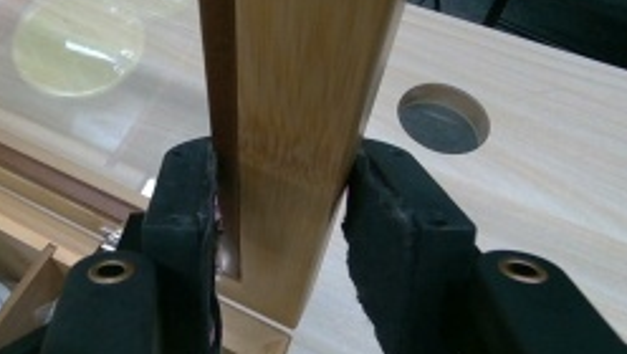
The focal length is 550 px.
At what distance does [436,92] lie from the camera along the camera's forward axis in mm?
331

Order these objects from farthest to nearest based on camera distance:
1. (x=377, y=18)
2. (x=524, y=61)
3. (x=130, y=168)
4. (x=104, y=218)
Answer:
(x=524, y=61)
(x=130, y=168)
(x=104, y=218)
(x=377, y=18)

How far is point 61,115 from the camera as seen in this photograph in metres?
0.283

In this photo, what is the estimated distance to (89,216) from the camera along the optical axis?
0.555 feet

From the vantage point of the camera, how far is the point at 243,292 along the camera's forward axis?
0.149 meters

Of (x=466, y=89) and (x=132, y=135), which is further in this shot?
(x=466, y=89)

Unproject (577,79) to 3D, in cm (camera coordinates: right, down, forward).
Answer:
(15.3, -5.8, 34.5)

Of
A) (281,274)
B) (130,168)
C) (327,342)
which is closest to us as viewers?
(281,274)

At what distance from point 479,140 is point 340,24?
0.887ft

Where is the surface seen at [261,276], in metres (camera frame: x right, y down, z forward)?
(-0.012, 0.023, 0.128)

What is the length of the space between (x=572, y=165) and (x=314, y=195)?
259 millimetres

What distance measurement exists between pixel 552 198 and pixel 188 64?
0.681ft

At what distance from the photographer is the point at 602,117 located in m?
0.330

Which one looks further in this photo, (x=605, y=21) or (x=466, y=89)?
(x=605, y=21)

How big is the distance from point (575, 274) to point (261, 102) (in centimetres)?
24.3

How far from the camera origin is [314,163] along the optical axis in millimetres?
80

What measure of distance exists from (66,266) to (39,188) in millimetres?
28

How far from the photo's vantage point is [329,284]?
0.833 feet

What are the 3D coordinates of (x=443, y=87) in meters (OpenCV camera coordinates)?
(0.074, -0.053, 0.330)

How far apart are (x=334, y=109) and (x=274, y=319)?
0.106m

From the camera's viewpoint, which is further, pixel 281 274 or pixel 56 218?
pixel 56 218

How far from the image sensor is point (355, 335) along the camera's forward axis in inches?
9.56

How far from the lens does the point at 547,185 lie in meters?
0.300
